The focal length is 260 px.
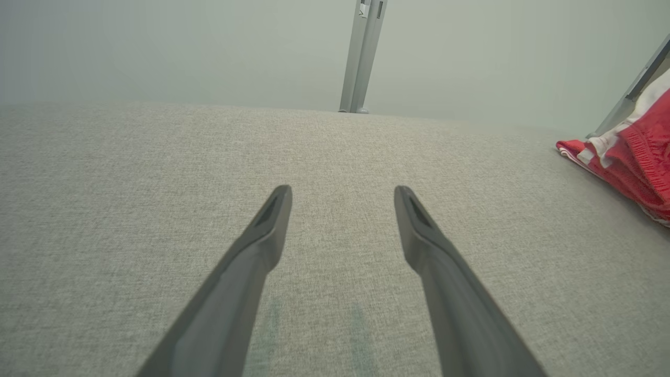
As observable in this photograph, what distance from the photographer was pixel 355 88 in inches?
24.53

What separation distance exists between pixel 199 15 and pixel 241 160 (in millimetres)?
410

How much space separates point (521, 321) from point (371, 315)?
96 millimetres

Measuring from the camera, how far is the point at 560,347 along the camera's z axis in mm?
145

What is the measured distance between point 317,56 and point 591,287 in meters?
0.56

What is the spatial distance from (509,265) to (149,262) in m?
0.24

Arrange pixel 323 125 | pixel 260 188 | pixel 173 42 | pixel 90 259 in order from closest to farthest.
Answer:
pixel 90 259
pixel 260 188
pixel 323 125
pixel 173 42

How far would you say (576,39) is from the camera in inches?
23.64

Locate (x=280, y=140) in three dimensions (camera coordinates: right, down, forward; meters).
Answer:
(-0.056, -0.043, 0.262)

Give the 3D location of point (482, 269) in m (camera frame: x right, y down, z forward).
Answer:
(0.103, 0.061, 0.178)

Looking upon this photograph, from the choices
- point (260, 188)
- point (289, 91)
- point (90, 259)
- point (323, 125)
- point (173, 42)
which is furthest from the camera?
point (289, 91)

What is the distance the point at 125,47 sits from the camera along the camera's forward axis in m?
0.47

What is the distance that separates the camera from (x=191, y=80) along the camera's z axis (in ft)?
1.75

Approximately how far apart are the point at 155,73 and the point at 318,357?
1.998 feet

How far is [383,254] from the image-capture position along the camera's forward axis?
0.569 feet

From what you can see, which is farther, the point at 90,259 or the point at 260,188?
the point at 260,188

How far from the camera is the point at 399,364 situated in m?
0.13

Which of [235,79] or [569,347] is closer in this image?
[569,347]

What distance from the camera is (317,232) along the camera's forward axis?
178mm

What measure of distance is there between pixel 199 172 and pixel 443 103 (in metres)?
0.64

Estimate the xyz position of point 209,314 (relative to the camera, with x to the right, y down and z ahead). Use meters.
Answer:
(-0.030, 0.032, 0.060)

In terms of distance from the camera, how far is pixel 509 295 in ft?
0.54
